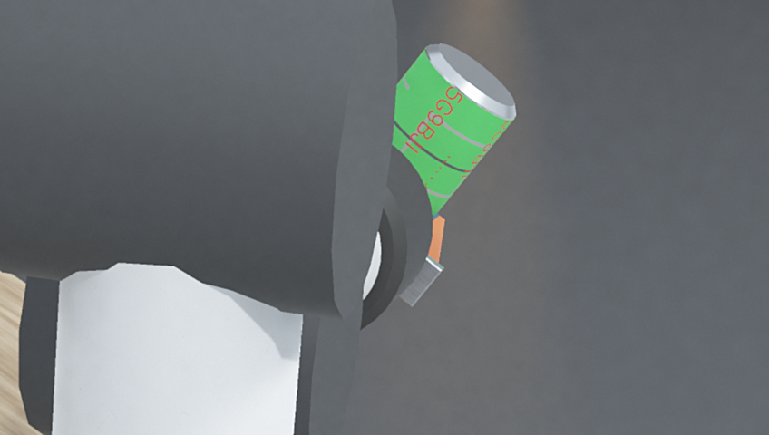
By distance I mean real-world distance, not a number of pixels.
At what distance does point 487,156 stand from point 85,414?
2.335m

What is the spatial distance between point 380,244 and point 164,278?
0.899 feet

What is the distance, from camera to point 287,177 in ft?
1.635

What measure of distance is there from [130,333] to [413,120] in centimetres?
39.2

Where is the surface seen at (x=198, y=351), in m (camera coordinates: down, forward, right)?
(0.036, 0.529, -0.050)

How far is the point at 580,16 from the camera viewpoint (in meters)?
3.223

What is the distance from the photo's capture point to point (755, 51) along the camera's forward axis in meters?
3.143

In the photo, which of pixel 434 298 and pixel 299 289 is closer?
pixel 299 289

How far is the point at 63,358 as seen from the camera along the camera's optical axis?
549 millimetres

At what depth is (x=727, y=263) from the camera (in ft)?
8.702

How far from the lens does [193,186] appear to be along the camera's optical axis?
504 mm

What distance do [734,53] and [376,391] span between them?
3.417 ft

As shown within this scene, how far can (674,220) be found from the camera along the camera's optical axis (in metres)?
2.734

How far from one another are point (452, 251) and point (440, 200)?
1.736 metres

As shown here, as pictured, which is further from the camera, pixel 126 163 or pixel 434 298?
pixel 434 298

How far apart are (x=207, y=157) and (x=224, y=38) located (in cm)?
3.2

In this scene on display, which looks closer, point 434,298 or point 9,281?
point 9,281

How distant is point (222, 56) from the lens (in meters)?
0.506

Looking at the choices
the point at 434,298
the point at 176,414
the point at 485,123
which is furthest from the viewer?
the point at 434,298

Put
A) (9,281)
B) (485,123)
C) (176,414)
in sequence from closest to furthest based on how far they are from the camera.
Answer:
(176,414) < (485,123) < (9,281)

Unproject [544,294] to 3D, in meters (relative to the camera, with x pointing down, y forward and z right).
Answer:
(0.102, 2.581, 0.211)

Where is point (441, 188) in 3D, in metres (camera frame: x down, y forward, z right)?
(-0.013, 0.918, 0.027)

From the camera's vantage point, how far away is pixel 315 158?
19.56 inches
